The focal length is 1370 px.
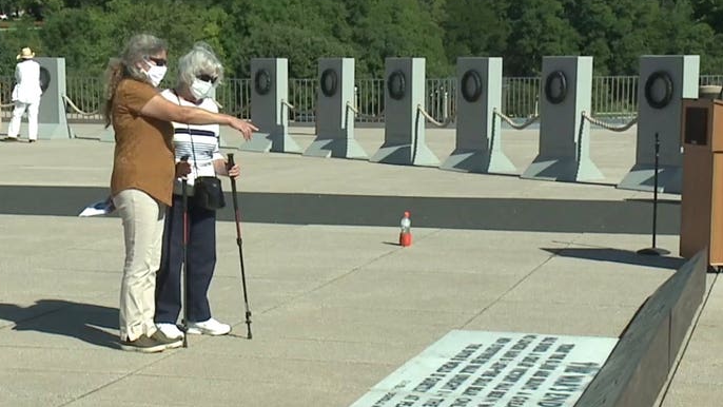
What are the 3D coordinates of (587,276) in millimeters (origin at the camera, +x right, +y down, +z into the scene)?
(1816, 589, 11029)

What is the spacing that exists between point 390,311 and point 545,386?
2.38 metres

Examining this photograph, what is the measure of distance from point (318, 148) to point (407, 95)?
2.52m

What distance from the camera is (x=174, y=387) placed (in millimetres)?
7409

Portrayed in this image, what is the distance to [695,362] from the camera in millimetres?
8006

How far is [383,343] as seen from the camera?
27.8ft

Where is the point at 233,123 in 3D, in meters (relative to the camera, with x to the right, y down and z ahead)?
(-0.73, -0.46, 7.82)

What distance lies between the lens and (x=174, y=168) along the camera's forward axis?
811 cm

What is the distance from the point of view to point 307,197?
16.8 meters

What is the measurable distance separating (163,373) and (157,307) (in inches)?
32.6

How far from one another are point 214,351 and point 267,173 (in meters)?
12.3

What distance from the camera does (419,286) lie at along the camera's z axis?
10568mm

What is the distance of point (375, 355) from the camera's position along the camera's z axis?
813cm

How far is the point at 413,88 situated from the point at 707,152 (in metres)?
11.5

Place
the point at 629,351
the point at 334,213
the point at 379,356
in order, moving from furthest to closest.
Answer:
the point at 334,213 > the point at 379,356 > the point at 629,351

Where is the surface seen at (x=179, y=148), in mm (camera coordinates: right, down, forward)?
(-1119, -341, 8380)

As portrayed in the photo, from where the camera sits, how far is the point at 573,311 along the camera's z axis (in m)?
9.50

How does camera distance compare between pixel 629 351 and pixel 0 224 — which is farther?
pixel 0 224

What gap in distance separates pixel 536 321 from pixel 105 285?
346 centimetres

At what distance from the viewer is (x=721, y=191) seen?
36.0ft

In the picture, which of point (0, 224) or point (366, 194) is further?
point (366, 194)

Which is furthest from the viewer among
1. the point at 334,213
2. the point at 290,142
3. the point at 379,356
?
the point at 290,142
